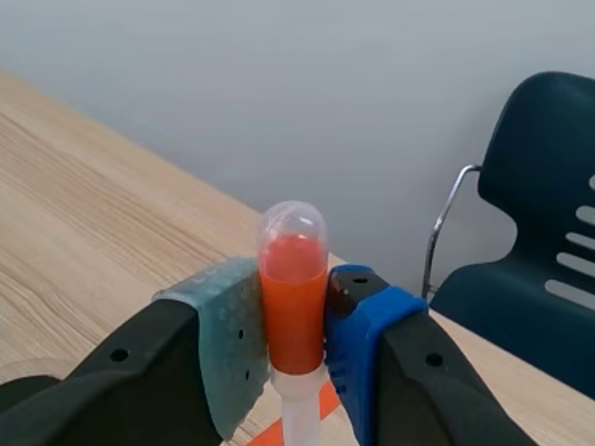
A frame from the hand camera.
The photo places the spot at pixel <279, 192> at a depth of 118 centimetres.
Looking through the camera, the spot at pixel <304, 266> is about 10 centimetres away.
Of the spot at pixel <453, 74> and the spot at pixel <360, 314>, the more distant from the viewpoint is the spot at pixel <453, 74>.
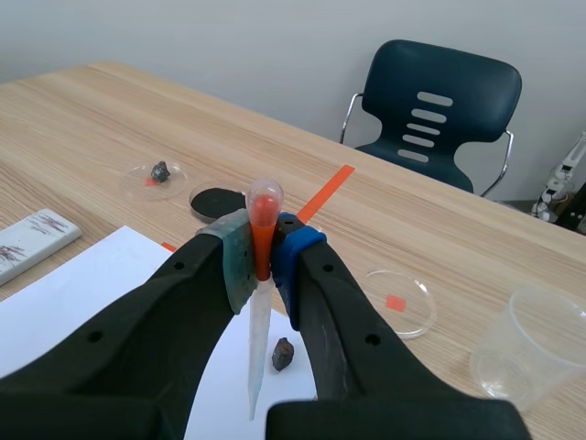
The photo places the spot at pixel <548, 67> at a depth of 128 centimetres.
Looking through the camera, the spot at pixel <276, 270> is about 11 centimetres away.
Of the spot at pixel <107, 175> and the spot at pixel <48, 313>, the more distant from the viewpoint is the spot at pixel <107, 175>.
